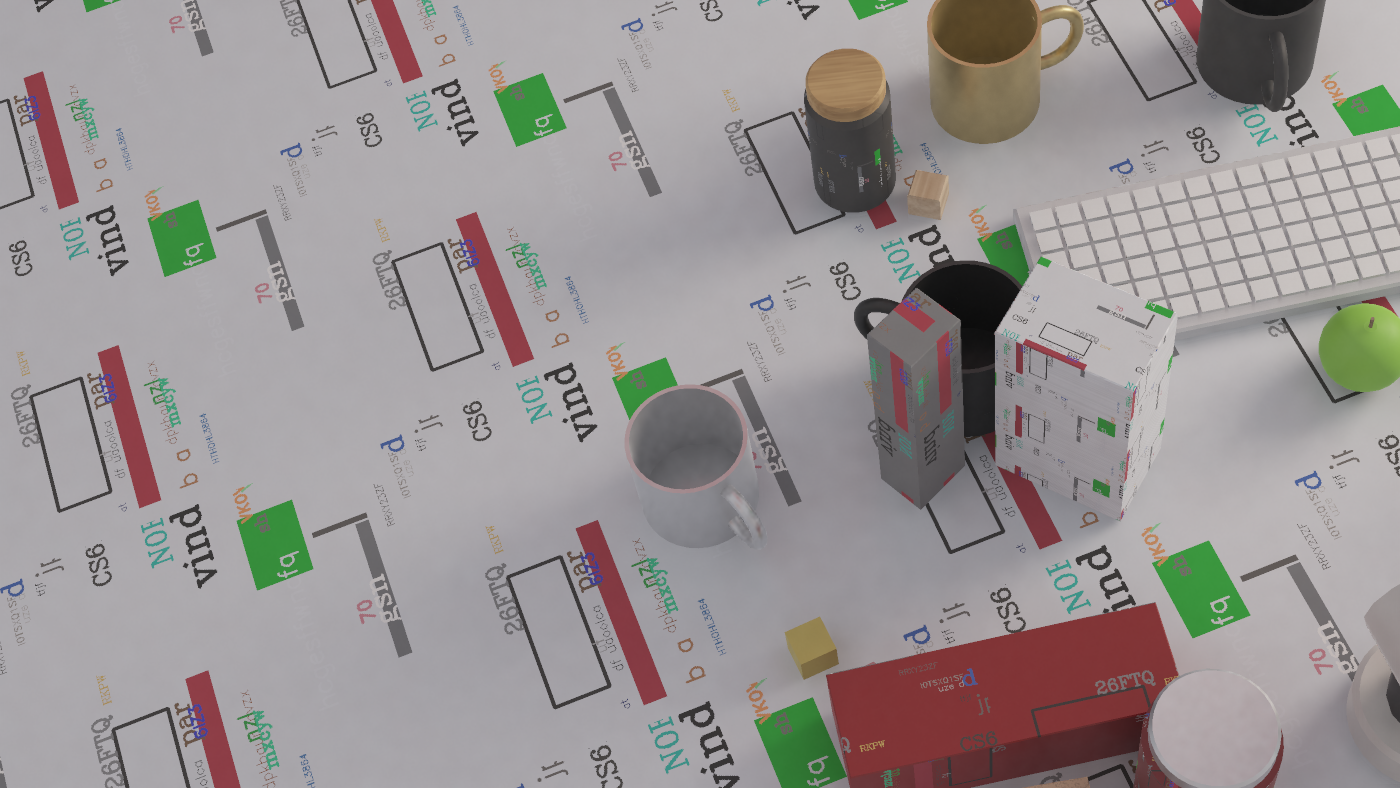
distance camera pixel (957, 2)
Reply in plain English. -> Roughly 165 cm from the viewpoint.
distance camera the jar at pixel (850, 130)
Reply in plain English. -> Roughly 156 cm from the viewpoint.
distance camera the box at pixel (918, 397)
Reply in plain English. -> Roughly 140 cm from the viewpoint.
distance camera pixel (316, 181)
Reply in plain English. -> Roughly 173 cm from the viewpoint.
